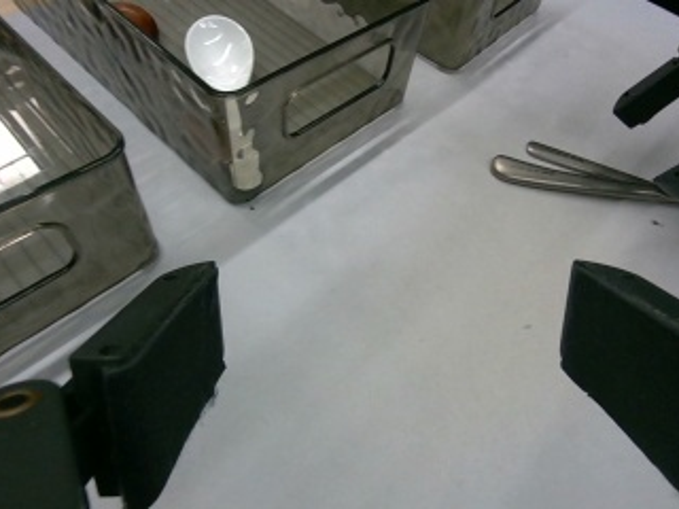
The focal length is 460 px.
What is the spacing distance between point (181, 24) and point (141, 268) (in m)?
0.21

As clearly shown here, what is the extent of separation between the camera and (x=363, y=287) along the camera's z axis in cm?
24.1

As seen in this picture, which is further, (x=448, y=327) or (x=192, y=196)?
(x=192, y=196)

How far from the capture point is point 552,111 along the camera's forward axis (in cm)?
33.6

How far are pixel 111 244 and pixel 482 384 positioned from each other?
0.18 metres

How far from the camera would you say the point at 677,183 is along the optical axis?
232 millimetres

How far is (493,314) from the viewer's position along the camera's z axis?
0.24 m

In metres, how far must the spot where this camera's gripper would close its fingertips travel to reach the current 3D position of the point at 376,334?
0.12

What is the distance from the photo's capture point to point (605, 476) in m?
0.20

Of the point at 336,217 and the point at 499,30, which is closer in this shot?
the point at 336,217

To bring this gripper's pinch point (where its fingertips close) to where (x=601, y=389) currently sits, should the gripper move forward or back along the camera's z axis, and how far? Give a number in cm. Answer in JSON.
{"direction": "back", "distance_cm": 2.7}

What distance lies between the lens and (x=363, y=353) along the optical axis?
0.22m

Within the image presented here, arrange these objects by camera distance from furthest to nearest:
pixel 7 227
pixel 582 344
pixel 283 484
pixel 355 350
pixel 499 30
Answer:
pixel 499 30 → pixel 355 350 → pixel 283 484 → pixel 7 227 → pixel 582 344

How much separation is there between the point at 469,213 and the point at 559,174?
70 millimetres

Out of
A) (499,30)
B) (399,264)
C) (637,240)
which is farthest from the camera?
(499,30)

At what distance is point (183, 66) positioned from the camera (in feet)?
0.67

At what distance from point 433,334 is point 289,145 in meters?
0.13

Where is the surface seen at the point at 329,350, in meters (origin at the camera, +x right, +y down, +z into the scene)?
(-0.004, 0.046, 0.220)

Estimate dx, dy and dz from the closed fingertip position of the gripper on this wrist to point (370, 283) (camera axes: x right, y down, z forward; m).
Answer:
(0.003, 0.007, 0.129)

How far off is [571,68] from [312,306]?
0.30 meters

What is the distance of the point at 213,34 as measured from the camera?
0.30 m

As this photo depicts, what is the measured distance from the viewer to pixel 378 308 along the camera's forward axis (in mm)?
235

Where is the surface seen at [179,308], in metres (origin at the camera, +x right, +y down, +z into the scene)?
(-0.027, 0.009, 0.079)

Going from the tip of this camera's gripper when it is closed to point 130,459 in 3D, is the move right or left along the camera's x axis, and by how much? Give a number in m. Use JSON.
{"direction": "left", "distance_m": 0.044}

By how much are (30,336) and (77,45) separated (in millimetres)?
189

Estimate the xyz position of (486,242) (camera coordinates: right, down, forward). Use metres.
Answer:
(0.086, -0.007, 0.264)

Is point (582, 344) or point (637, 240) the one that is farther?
point (637, 240)
